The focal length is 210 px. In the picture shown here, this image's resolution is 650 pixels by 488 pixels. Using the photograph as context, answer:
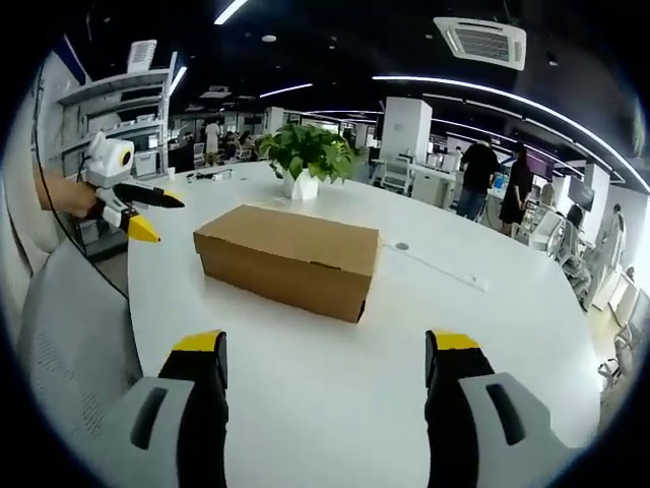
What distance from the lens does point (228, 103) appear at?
17.590 feet

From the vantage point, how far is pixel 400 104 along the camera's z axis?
15.144 feet

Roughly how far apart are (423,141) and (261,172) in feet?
17.08

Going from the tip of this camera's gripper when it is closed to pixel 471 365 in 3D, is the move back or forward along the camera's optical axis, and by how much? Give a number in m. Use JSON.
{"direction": "back", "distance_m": 0.065}

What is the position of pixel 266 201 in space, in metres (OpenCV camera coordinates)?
(-0.219, -0.144, 0.774)

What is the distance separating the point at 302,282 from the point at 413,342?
0.610 feet

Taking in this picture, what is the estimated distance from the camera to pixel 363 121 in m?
5.58

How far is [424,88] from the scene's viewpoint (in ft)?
12.28

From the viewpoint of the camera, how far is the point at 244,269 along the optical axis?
0.32m

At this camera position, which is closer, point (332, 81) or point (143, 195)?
point (143, 195)

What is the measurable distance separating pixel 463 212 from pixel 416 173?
932 millimetres

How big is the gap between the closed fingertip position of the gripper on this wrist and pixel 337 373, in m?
0.14

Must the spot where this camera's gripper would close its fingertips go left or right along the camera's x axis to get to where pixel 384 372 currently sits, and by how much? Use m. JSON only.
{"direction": "right", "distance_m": 0.063}

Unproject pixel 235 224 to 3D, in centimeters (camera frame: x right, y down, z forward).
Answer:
(-16.0, -2.9, 35.7)

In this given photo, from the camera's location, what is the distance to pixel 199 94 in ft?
14.60

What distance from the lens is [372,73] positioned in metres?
3.50

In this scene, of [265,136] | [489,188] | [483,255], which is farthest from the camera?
[489,188]

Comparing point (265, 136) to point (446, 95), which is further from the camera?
point (446, 95)

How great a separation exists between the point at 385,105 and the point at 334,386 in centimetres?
648.0

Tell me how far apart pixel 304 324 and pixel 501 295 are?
44.5 cm

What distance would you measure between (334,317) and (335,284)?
0.220 feet

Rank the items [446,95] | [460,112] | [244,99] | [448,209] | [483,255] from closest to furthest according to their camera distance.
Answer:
1. [483,255]
2. [448,209]
3. [446,95]
4. [460,112]
5. [244,99]

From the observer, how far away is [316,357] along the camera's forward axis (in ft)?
0.79

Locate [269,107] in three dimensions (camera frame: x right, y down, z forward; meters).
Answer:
(-1.810, -4.346, 5.865)

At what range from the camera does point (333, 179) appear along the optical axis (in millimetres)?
813

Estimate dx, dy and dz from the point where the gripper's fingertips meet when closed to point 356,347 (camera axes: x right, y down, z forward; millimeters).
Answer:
(32, 88, 133)
